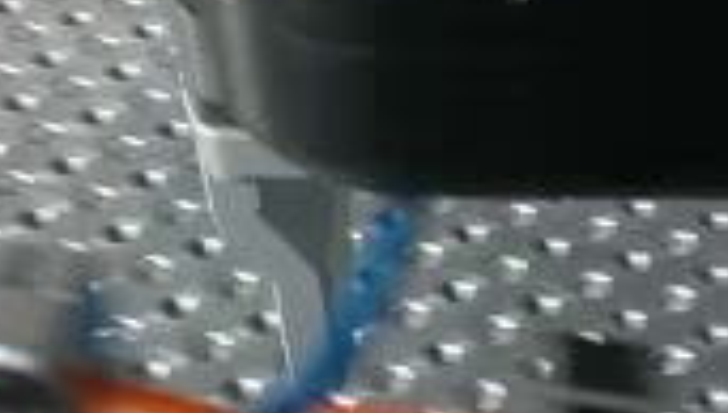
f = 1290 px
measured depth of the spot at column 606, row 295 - 299 mm
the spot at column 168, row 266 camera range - 306 mm
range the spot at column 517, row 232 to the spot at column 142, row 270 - 90 mm
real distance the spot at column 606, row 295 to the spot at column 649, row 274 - 14 mm
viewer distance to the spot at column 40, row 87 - 353 mm
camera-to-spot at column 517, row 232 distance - 316 mm
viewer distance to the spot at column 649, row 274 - 306 mm
